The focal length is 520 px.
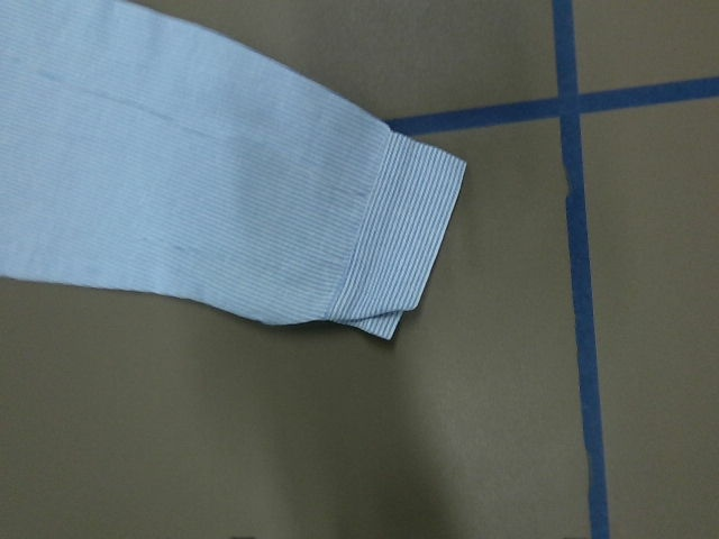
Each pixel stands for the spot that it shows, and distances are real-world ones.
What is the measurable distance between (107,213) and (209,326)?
0.284 ft

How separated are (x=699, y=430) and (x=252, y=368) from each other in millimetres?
245

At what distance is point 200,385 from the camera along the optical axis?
0.990 feet

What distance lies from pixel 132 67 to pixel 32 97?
0.207 ft

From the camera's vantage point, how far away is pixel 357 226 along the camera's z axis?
0.279 m

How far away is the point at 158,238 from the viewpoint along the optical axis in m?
0.294

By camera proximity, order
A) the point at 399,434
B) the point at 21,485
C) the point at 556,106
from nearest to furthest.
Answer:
the point at 556,106 < the point at 399,434 < the point at 21,485

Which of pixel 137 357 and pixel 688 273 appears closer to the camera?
pixel 688 273

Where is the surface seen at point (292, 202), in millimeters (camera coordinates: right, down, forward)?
(-37, -36, 284)

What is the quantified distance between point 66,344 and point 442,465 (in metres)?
0.230

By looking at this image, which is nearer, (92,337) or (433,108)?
(433,108)

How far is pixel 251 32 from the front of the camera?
0.281 meters

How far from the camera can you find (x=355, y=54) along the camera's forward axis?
275 mm

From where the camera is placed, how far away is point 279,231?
286 mm

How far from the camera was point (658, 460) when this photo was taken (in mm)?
278

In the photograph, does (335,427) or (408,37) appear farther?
(335,427)

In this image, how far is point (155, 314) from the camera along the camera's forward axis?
30.1cm

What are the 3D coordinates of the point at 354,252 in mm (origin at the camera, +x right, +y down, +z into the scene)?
(-4, -9, 280)

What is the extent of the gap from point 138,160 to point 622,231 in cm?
26.5

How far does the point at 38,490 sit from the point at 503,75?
1.194ft

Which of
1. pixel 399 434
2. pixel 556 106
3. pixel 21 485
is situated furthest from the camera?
pixel 21 485

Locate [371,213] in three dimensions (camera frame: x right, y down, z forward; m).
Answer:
(0.006, -0.029, 0.278)

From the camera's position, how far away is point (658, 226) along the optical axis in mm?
267
